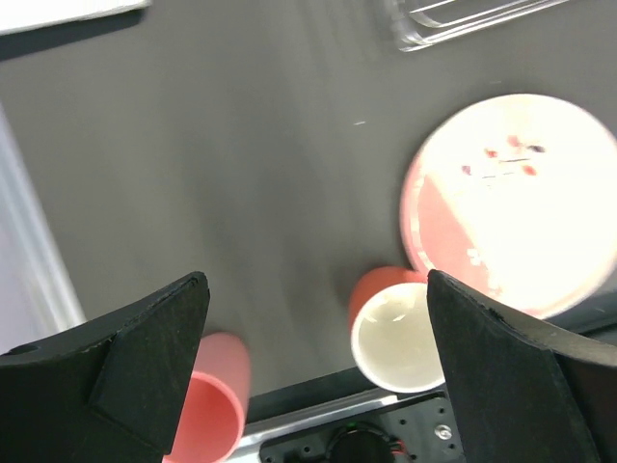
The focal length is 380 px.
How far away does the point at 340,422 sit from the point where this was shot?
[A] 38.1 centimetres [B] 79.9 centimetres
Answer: [A]
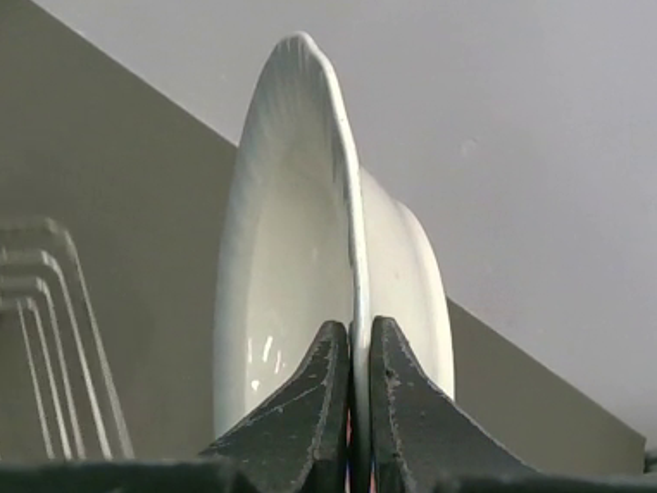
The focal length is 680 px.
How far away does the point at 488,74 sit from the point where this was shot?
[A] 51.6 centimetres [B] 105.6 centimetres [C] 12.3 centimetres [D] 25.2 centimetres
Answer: [A]
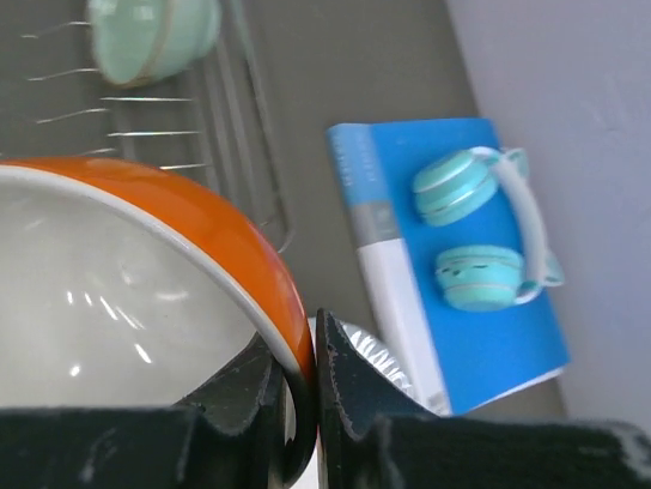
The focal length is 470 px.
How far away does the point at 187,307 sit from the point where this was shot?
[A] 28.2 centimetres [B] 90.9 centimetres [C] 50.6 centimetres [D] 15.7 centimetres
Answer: [D]
